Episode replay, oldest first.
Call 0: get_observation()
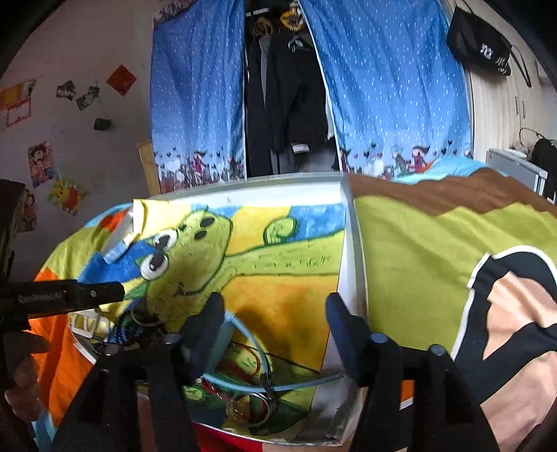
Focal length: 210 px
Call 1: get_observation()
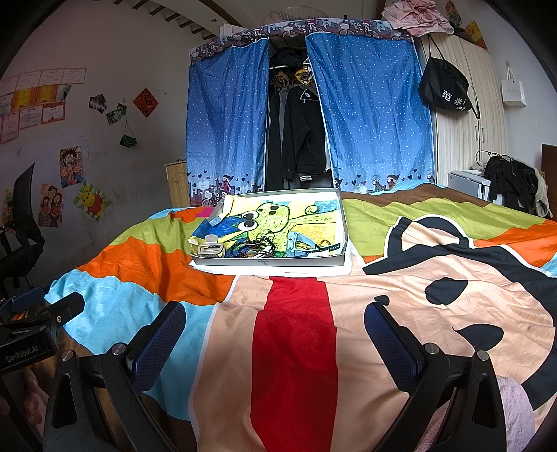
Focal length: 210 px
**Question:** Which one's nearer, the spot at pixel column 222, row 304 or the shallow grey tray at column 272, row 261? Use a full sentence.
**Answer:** Of the spot at pixel column 222, row 304 and the shallow grey tray at column 272, row 261, the one in front from the camera's view is the spot at pixel column 222, row 304.

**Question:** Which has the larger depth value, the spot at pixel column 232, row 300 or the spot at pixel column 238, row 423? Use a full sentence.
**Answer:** Seen from the camera, of the spot at pixel column 232, row 300 and the spot at pixel column 238, row 423 the further one is the spot at pixel column 232, row 300.

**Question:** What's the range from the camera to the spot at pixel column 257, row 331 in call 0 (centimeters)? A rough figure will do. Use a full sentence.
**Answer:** Looking through the camera, the spot at pixel column 257, row 331 in call 0 is about 17 cm away.

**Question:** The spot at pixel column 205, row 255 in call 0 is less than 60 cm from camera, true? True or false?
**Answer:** true

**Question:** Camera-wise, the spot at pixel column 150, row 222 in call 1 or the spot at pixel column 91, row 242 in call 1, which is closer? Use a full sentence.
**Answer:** Depth-wise, of the spot at pixel column 150, row 222 in call 1 and the spot at pixel column 91, row 242 in call 1, the nearer is the spot at pixel column 150, row 222 in call 1.

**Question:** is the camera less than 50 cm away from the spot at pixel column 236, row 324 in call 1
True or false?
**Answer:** true

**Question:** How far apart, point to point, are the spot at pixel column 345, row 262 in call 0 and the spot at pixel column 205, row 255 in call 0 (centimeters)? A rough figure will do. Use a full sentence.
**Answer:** The real-world distance between the spot at pixel column 345, row 262 in call 0 and the spot at pixel column 205, row 255 in call 0 is approximately 15 cm.

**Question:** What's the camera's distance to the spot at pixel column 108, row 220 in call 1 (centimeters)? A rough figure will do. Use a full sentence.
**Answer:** The spot at pixel column 108, row 220 in call 1 sits 171 cm from the camera.

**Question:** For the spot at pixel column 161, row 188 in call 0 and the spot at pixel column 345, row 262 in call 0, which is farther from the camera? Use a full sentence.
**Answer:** Seen from the camera, of the spot at pixel column 161, row 188 in call 0 and the spot at pixel column 345, row 262 in call 0 the further one is the spot at pixel column 161, row 188 in call 0.

